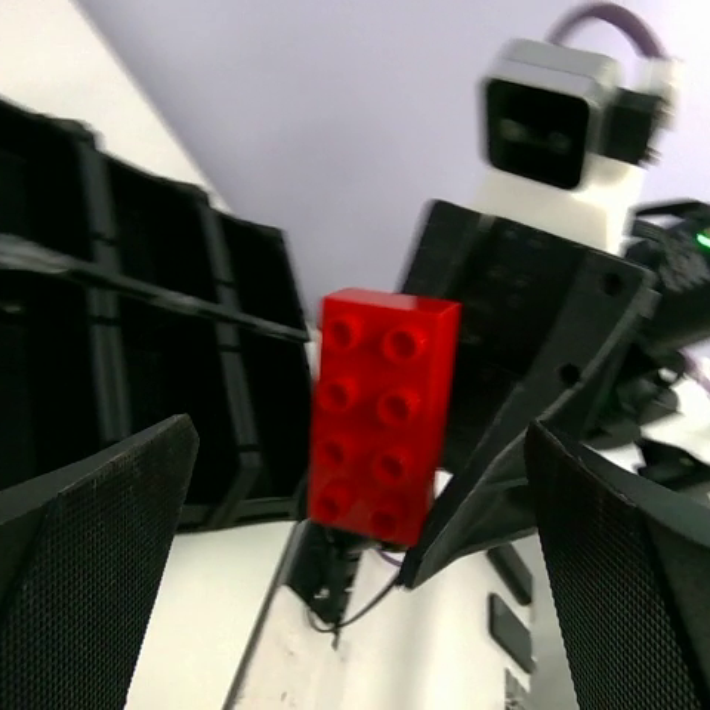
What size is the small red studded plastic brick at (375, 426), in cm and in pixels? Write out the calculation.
Physical size ≈ 6.6 cm
Edge pixels: (361, 533), (393, 294)
Size in the image = √((393 - 361)² + (533 - 294)²) = 241 px
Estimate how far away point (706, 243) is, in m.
0.242
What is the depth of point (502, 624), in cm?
93.8
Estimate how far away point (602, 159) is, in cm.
19.7
